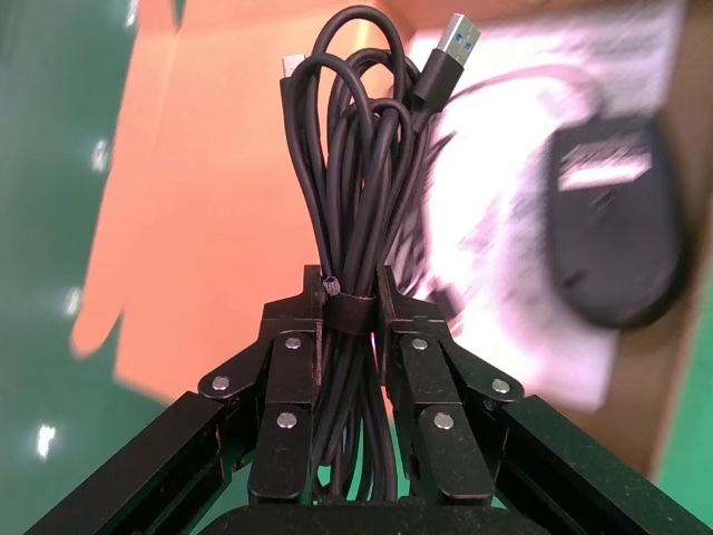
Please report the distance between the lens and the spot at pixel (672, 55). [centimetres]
Roughly 23.2 centimetres.
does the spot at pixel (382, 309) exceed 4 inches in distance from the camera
Yes.
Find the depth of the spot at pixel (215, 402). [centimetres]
Roughly 9.9 centimetres.
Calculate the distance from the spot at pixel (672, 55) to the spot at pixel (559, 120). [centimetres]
Roughly 5.2 centimetres.
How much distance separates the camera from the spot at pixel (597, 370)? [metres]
Roughly 0.241 metres.
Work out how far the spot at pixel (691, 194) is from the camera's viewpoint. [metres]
Roughly 0.226 metres.
